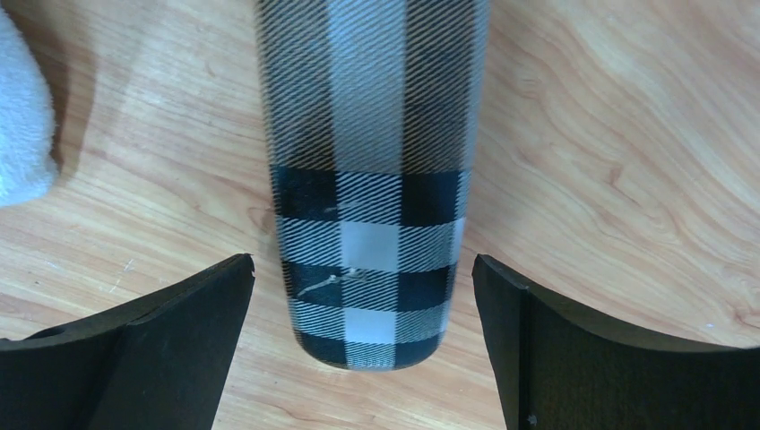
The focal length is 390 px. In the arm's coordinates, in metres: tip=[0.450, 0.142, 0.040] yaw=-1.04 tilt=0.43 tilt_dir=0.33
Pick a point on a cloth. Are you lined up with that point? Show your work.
Cloth: pixel (27, 116)
Going straight down, the gripper lands at: (360, 263)
Gap right in the image: about -0.096 m
Gap up in the image: about 0.059 m
Image right, in the arm's axes = (cos(yaw), sin(yaw)) = (cos(-1.04), sin(-1.04)) = (0.506, -0.862)
Image up, in the arm's axes = (-sin(yaw), cos(yaw)) = (0.862, 0.506)
Move = gap right * image right + gap up * image up = -0.096 * (0.506, -0.862) + 0.059 * (0.862, 0.506) = (0.002, 0.113) m
Goal = tip + move = (0.450, 0.142) + (0.002, 0.113) = (0.452, 0.255) m
Distance to move = sqrt(0.002^2 + 0.113^2) = 0.113 m
Lined up (within 0.02 m)? 0.113 >= 0.02, so no
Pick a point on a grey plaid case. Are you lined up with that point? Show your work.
Grey plaid case: pixel (373, 62)
Going straight down, the gripper lands at: (360, 263)
Gap right in the image: about 0.003 m
Gap up in the image: about 0.074 m
Image right, in the arm's axes = (cos(yaw), sin(yaw)) = (cos(-1.04), sin(-1.04)) = (0.506, -0.862)
Image up, in the arm's axes = (-sin(yaw), cos(yaw)) = (0.862, 0.506)
Move = gap right * image right + gap up * image up = 0.003 * (0.506, -0.862) + 0.074 * (0.862, 0.506) = (0.065, 0.035) m
Goal = tip + move = (0.450, 0.142) + (0.065, 0.035) = (0.515, 0.177) m
Distance to move = sqrt(0.065^2 + 0.035^2) = 0.074 m
Lined up (within 0.02 m)? 0.074 >= 0.02, so no
